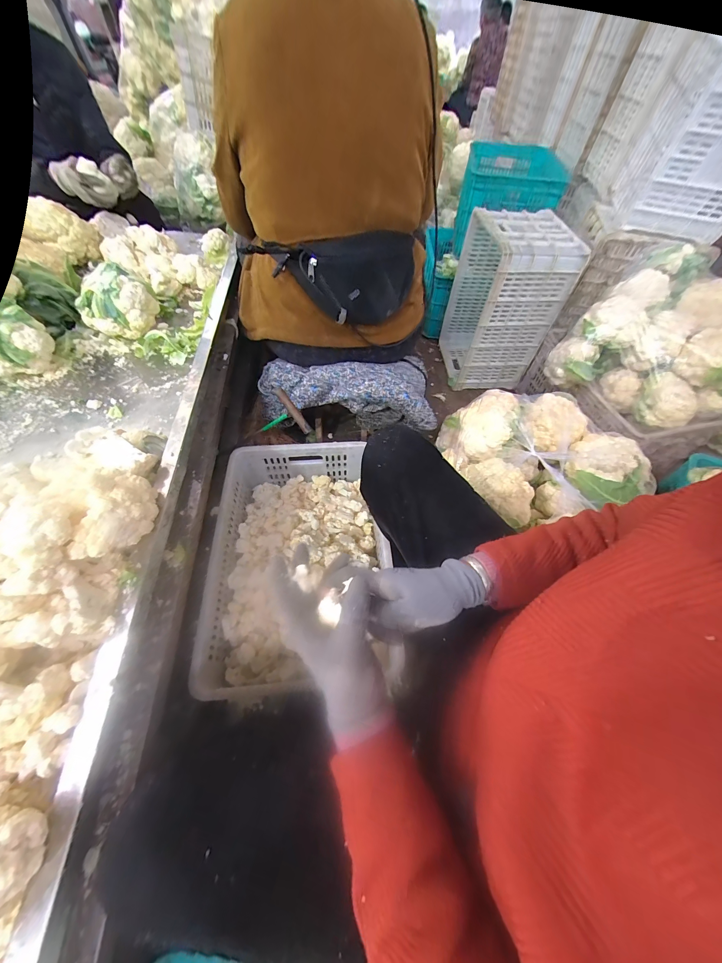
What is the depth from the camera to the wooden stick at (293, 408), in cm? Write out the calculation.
Edges: (274, 388), (310, 433)
Physical size parallel to the image plane ≈ 12.8 cm
Apparent size = √((310 - 274)² + (433 - 388)²) = 58 px
Focal length ≈ 310 px
Depth = focal length · physical size / apparent size = 310 · 12.8 / 58 = 68.4 cm
